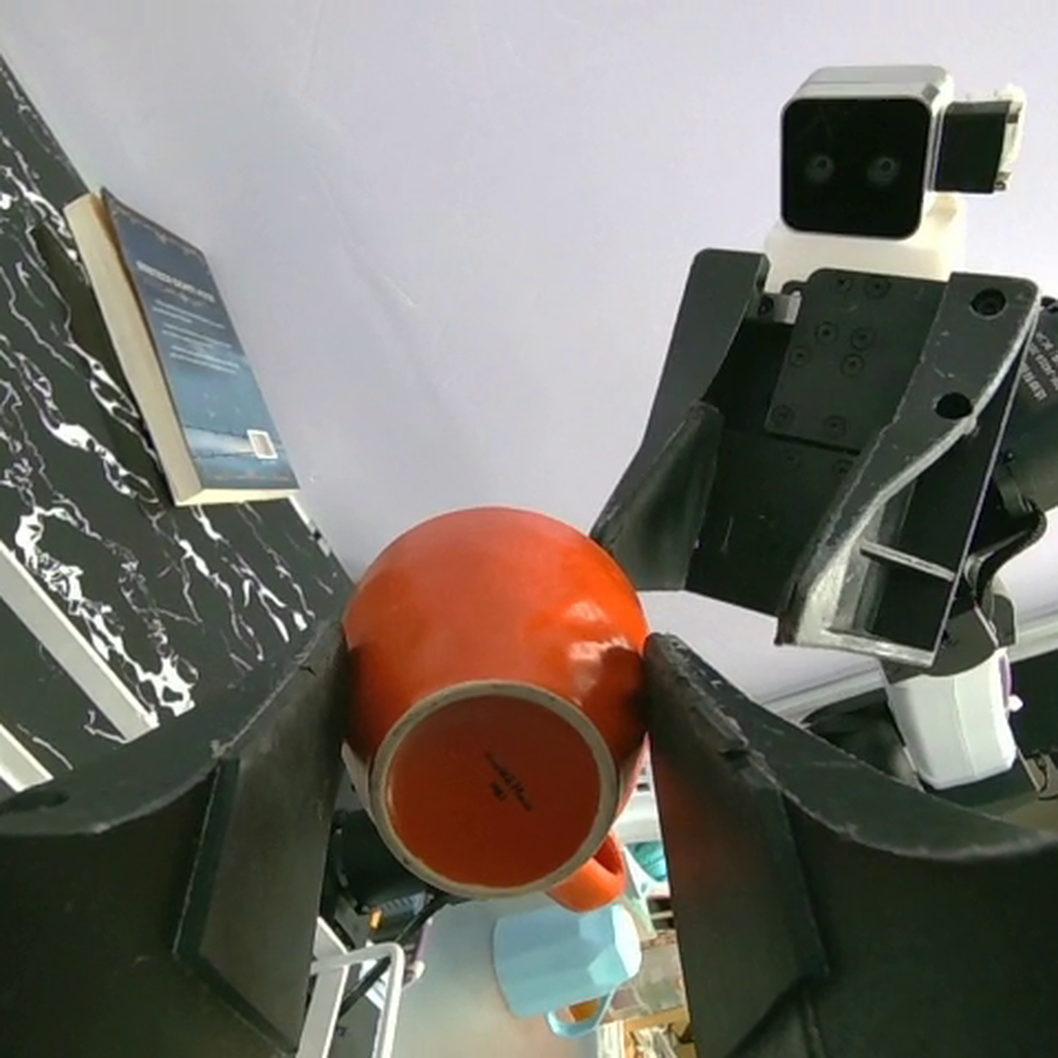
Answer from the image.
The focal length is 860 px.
Prompt: For a two-finger grasp, how wide is the orange cup at x=497, y=627?
Response: 46 millimeters

Prompt: I need the length of the orange cup at x=497, y=627.
Response: 67 millimeters

Prompt: Would you say the handle at x=580, y=1026 or the orange cup at x=497, y=627 is farther from the camera?
Response: The handle

